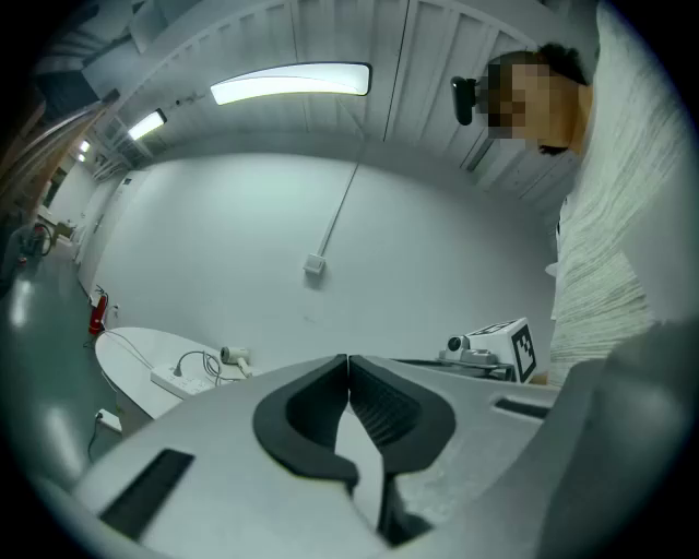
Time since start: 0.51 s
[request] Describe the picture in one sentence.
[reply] A fisheye view past a gripper's black jaws shows a white-walled room with a table, a fire extinguisher, ceiling lights and a person in a light top on the right.
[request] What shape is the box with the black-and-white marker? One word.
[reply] Cube
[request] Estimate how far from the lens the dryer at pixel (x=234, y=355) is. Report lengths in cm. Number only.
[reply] 60.6
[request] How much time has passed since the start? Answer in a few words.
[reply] 0.51 s
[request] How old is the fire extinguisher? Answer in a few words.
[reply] Can't tell from the photo.
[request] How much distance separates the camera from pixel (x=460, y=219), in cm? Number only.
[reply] 96.6
